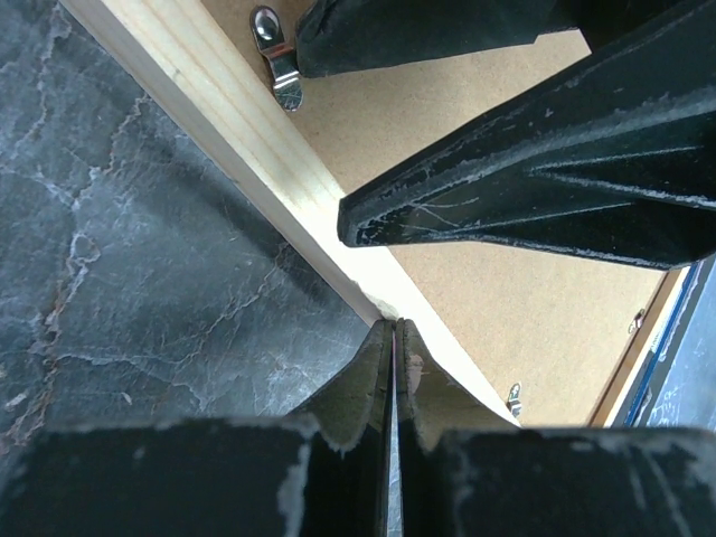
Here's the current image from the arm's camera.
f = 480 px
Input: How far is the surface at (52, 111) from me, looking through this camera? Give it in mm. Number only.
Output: 98
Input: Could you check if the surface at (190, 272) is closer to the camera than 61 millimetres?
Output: nope
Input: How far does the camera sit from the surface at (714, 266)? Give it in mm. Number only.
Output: 467
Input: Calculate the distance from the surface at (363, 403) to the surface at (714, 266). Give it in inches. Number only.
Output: 20.9
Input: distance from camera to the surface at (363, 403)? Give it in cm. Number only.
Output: 8.4
